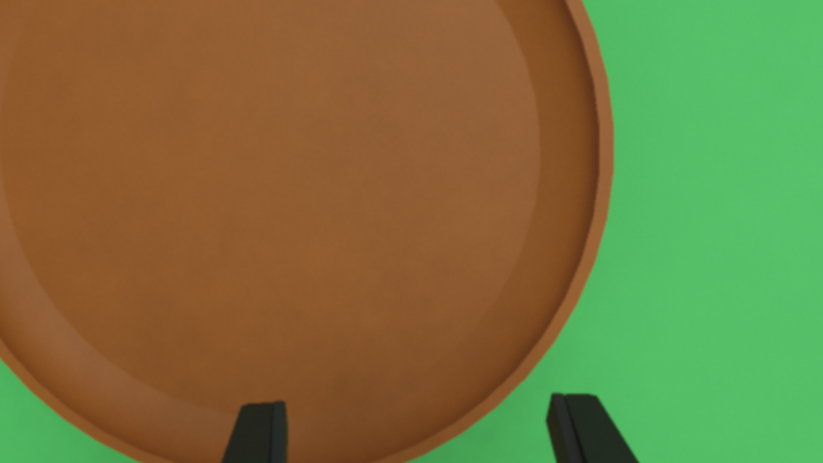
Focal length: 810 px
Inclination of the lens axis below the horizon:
79 deg
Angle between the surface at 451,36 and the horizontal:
0 deg
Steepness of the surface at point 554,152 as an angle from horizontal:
25 deg
